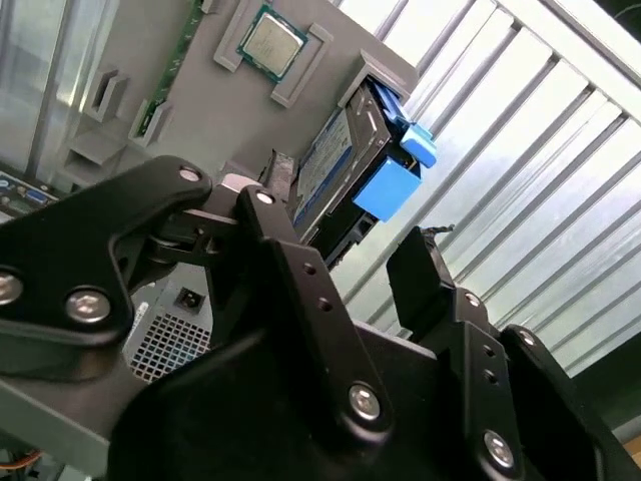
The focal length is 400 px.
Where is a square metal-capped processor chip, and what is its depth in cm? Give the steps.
Location: (270, 45)
Opposite edges: (250, 27), (293, 60)
Size in pixels = √((293 − 250)² + (60 − 27)²) = 54 px
Actual size ≈ 3.6 cm
Depth = focal length × actual size / size in pixels = 400 × 3.6 / 54 = 26.7 cm
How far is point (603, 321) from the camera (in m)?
0.424
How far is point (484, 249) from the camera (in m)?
0.381
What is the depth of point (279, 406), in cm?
6.5
